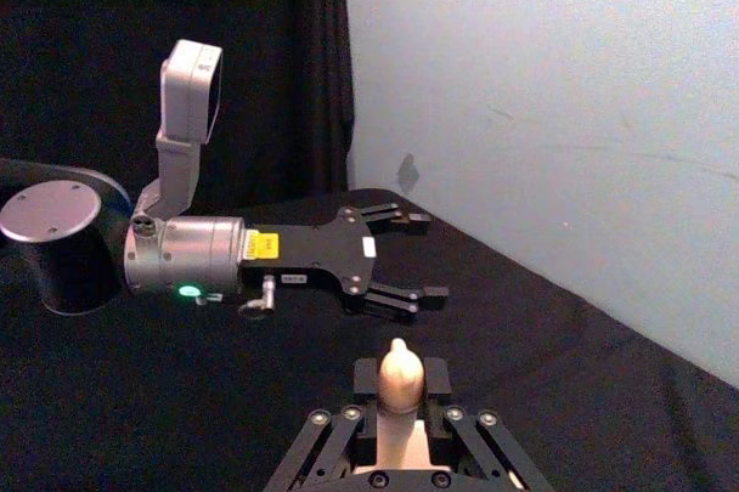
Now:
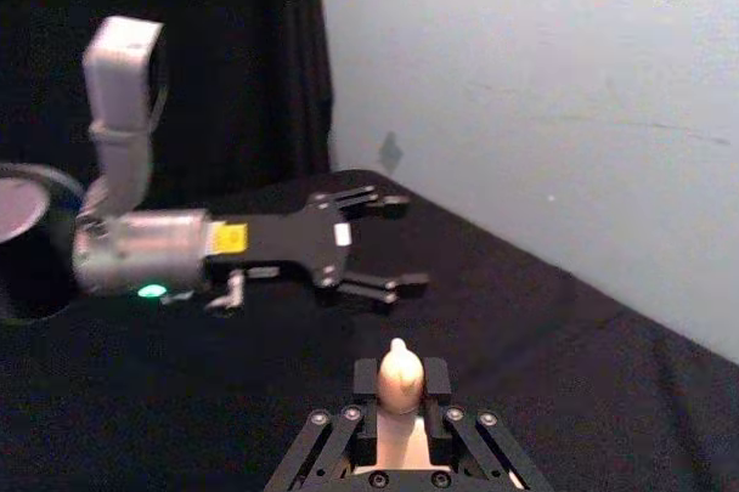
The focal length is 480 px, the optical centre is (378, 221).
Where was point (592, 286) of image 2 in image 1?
[602, 309]
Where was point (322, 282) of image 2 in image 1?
[350, 290]
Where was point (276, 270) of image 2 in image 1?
[304, 277]
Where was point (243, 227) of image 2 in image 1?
[277, 236]
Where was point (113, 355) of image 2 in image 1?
[143, 352]
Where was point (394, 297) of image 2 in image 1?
[417, 307]
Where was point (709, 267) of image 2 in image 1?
[716, 295]
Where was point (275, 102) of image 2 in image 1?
[299, 120]
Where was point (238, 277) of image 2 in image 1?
[271, 282]
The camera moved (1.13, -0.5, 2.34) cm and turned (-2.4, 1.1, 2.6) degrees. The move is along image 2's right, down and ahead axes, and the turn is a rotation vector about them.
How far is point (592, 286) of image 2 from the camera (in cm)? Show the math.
In image 1: (602, 309)
Lens distortion: small
With the camera's turn undone = (602, 309) rotated by (2.4, -1.1, -2.6) degrees = (593, 278)
Parallax in y = 278 - 286 = -8 px, too small to triangulate
Depth ≈ 49.6 cm
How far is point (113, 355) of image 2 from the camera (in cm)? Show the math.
In image 1: (143, 352)
Lens distortion: small
With the camera's turn undone = (143, 352) rotated by (2.4, -1.1, -2.6) degrees = (140, 342)
Parallax in x = 140 - 113 = 27 px
Pixels from centre = 140 - 378 = -238 px
Depth = (focal length * move right - pixels from centre * move ahead) / parallax = (480 * 1.13 - (-238) * 2.34) / 27 = (542.4 - (-556.92)) / 27 = 1099.32 / 27 = 40.7 cm
